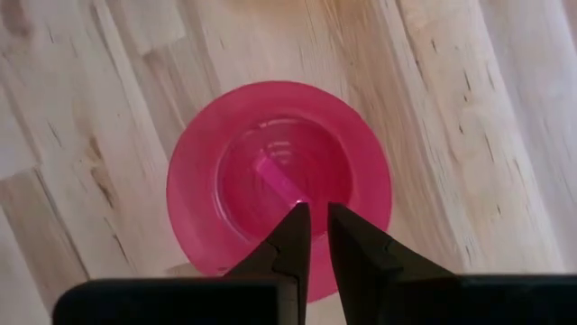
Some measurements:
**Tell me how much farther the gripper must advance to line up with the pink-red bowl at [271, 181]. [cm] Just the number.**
8.9

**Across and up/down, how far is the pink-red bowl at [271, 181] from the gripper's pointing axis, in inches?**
1.1 left / 1.1 down

